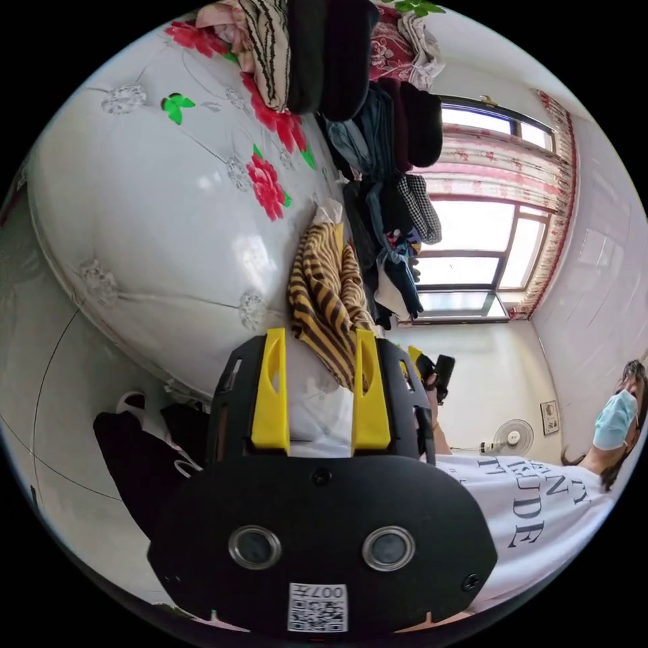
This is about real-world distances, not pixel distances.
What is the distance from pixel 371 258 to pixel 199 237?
0.771m

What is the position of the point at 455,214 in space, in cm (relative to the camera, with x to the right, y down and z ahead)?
(119.9, -107.0, 132.3)

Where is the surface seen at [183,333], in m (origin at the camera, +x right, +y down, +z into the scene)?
(-0.088, 0.002, 0.097)

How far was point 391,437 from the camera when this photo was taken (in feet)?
0.205

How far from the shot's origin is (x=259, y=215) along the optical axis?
160mm

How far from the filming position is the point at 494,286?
1.801 m

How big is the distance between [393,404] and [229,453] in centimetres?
6.8

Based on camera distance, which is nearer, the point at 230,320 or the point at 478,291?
the point at 230,320

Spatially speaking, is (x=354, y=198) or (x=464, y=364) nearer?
(x=354, y=198)

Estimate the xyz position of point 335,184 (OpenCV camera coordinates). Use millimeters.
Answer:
(27, -429, 466)

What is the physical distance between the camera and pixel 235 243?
0.131 m

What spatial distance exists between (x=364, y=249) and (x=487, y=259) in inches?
75.91

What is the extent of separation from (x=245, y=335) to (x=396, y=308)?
89.4 centimetres

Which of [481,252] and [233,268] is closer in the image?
[233,268]

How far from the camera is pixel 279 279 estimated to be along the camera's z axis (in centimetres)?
19.2

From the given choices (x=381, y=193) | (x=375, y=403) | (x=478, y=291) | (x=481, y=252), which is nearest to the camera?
(x=375, y=403)

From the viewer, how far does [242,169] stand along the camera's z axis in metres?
0.128

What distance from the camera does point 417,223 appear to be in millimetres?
564

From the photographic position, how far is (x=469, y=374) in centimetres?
188.1

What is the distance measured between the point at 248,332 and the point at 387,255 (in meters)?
0.759

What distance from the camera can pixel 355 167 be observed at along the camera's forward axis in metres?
0.501

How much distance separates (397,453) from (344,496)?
26 mm

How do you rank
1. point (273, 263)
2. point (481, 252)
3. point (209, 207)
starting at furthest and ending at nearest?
1. point (481, 252)
2. point (273, 263)
3. point (209, 207)
